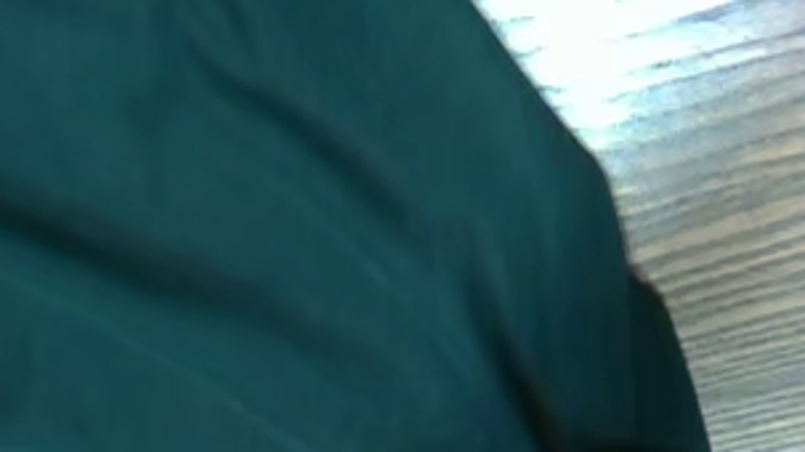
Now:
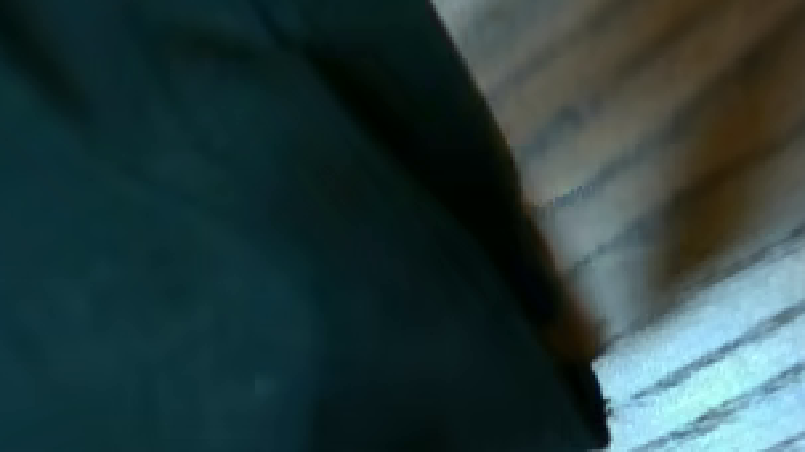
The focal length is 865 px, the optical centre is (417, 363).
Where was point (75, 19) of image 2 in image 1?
out of view
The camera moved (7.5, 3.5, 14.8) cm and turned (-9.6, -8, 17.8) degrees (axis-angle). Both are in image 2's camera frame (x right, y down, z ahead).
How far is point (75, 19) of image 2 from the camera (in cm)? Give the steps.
Same point in image 1: out of view, so can't triangulate
Depth ≈ 10.7 cm
